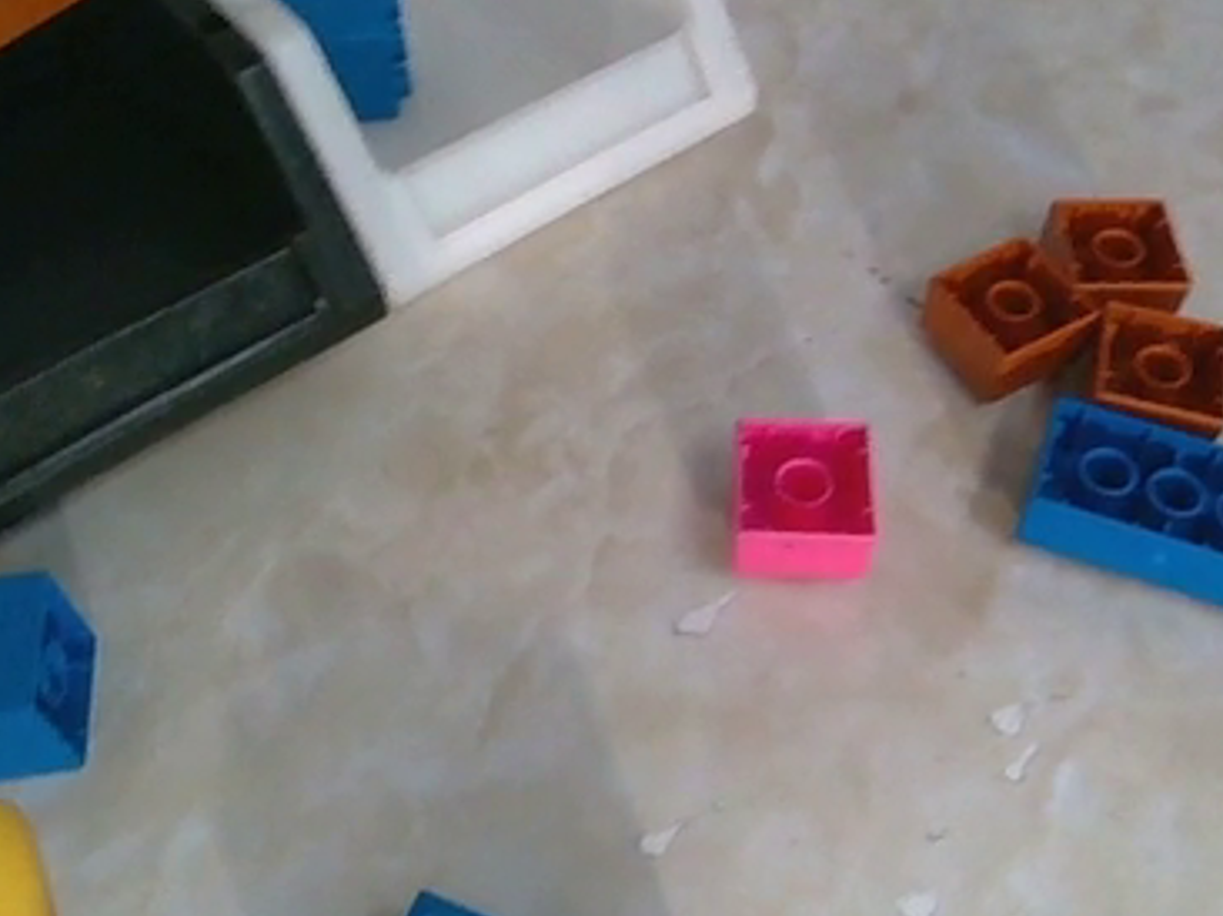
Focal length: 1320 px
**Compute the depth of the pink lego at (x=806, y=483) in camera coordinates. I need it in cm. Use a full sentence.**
The z-distance from the camera to the pink lego at (x=806, y=483) is 30.6 centimetres.

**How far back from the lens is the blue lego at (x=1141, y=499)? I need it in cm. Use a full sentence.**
The range from the camera to the blue lego at (x=1141, y=499) is 30.5 centimetres.

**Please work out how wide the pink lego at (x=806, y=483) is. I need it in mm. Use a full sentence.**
The pink lego at (x=806, y=483) is roughly 31 millimetres across.

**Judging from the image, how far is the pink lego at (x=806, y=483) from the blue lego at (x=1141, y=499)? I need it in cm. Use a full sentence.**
The estimated distance from the blue lego at (x=1141, y=499) to the pink lego at (x=806, y=483) is 7.8 centimetres.

